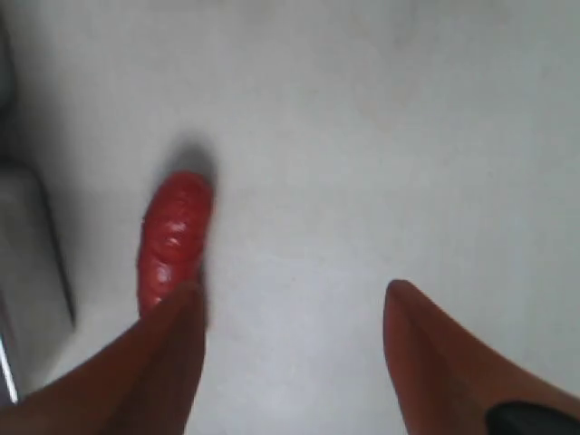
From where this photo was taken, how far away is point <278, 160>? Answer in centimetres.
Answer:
20.1cm.
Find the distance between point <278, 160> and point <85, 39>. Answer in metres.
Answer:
0.097m.
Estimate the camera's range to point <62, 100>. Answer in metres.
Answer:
0.200m.
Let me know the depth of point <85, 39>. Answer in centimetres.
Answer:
19.2cm.
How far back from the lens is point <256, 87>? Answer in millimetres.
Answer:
192mm.
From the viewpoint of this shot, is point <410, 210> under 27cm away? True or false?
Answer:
True.
